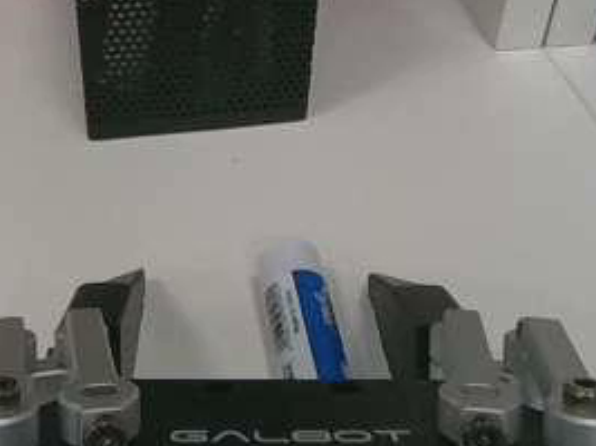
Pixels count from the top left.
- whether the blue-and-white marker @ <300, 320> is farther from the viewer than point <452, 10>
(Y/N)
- N
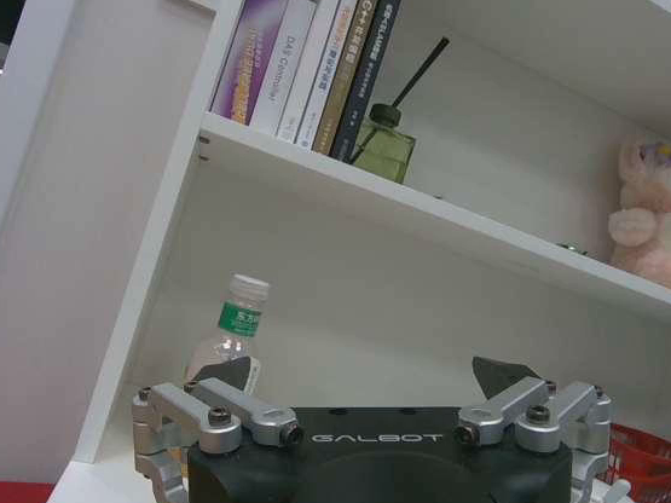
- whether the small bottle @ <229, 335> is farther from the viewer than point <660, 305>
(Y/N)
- N
